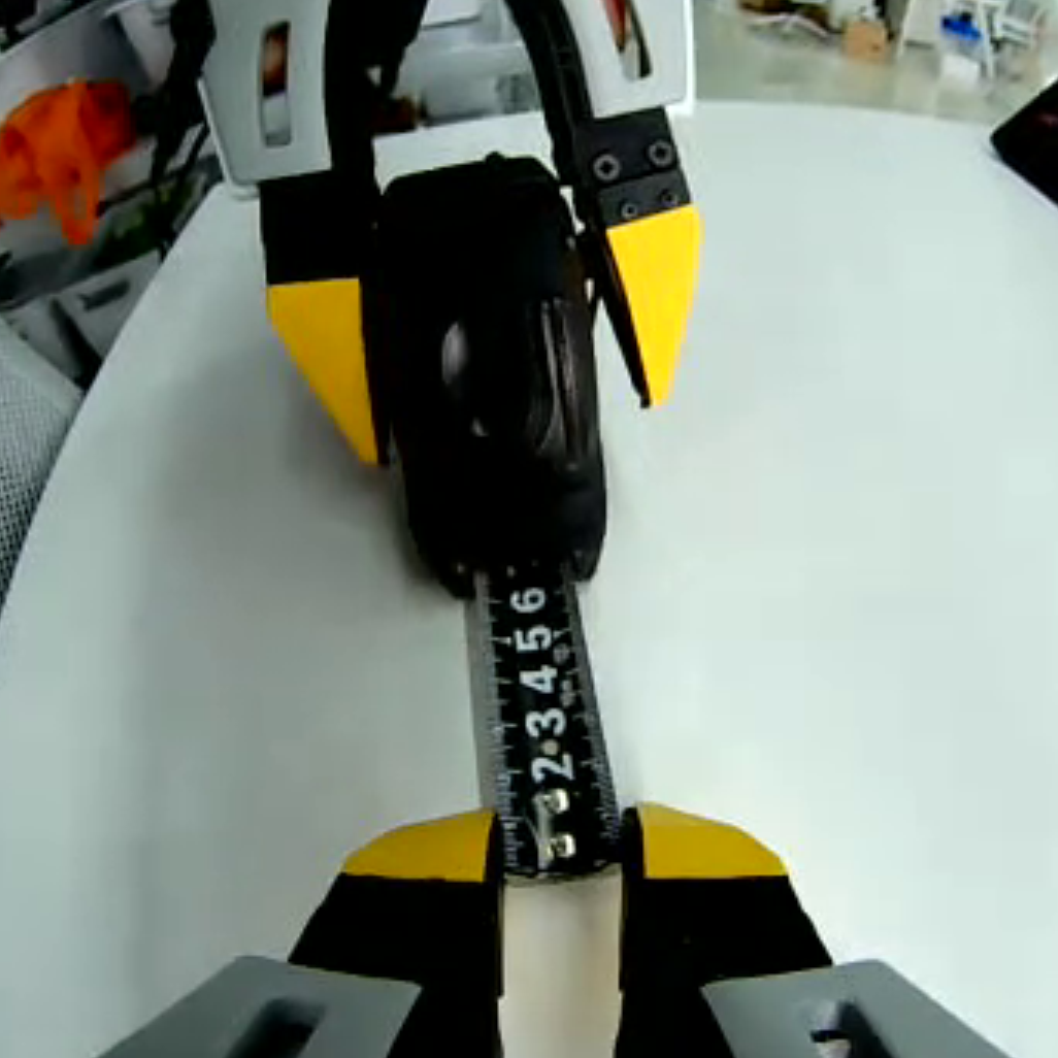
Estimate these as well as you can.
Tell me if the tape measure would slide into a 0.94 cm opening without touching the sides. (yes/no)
no
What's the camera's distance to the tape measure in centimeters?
11.8
